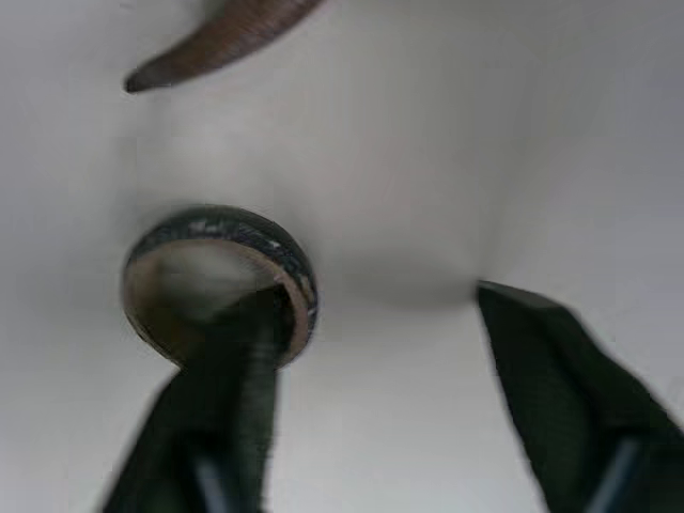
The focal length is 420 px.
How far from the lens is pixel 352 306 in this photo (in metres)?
0.10

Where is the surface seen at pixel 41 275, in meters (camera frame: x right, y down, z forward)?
(-0.069, 0.004, 0.096)

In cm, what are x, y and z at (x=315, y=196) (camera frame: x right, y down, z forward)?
(-0.6, -1.3, 8.8)

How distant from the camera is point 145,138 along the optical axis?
8.2 cm

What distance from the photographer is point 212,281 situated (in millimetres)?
96

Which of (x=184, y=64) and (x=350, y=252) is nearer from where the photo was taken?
(x=184, y=64)

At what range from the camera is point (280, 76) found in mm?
76

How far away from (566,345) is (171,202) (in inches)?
3.13

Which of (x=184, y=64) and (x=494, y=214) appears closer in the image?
(x=184, y=64)

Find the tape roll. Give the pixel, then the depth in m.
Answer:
(280, 257), 0.091 m

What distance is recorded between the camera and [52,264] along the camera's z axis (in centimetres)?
9.5

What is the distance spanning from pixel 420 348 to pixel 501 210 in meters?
0.04

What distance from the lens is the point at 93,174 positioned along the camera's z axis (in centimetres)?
8.6

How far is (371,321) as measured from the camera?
0.335ft

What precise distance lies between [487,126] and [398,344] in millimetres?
54

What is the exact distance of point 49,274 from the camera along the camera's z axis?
9.6cm

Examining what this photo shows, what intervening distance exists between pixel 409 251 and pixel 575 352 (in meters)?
0.04
